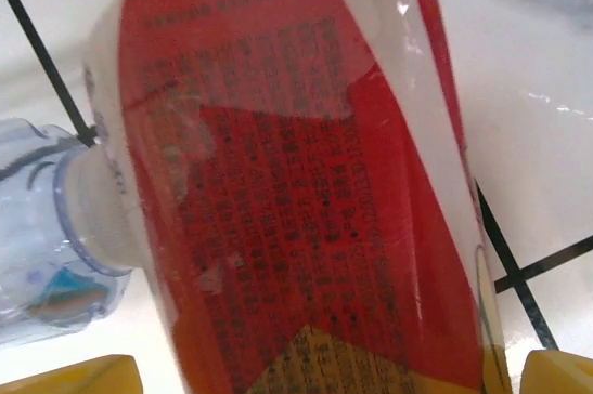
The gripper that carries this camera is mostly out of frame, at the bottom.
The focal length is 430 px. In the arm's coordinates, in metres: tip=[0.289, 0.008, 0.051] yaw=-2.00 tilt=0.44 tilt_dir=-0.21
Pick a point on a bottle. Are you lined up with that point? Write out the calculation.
Bottle: pixel (59, 272)
Spot straight below the gripper: (330, 375)
Error right in the image ≈ -0.065 m
Error up in the image ≈ 0.023 m
Image right, in the arm's axes = (cos(yaw), sin(yaw)) = (cos(-2.00), sin(-2.00)) = (-0.416, -0.909)
Image up, in the arm's axes = (-sin(yaw), cos(yaw)) = (0.909, -0.416)
Move = error right · image right + error up · image up = -0.065 · (-0.416, -0.909) + 0.023 · (0.909, -0.416) = (0.048, 0.050) m
Goal = tip + move = (0.289, 0.008) + (0.048, 0.050) = (0.337, 0.058) m
Length of the move = √(0.048² + 0.050²) = 0.069 m
Lined up (within 0.02 m)? 0.069 ≥ 0.02, so no
